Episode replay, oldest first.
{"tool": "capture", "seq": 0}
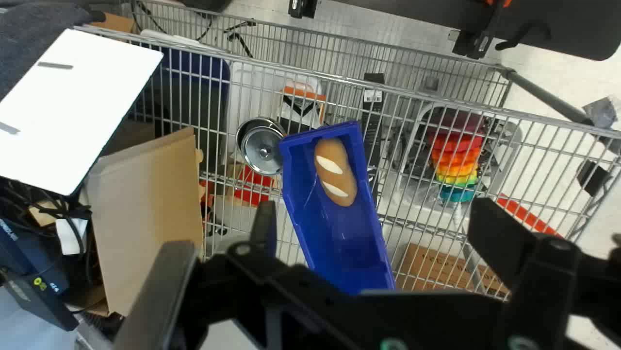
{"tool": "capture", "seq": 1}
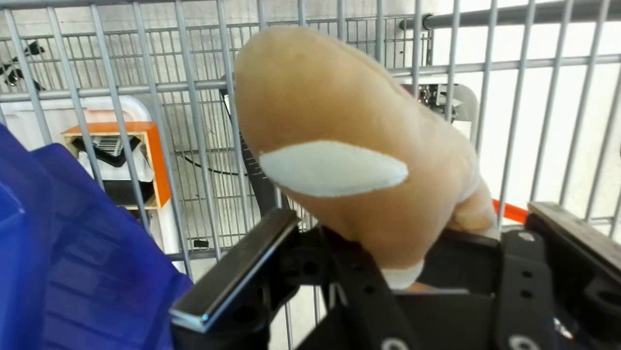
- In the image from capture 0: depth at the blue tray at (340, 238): 28 inches.
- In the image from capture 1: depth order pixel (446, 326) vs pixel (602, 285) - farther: Pixel (602, 285).
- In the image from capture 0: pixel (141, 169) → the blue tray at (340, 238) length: 16 inches.
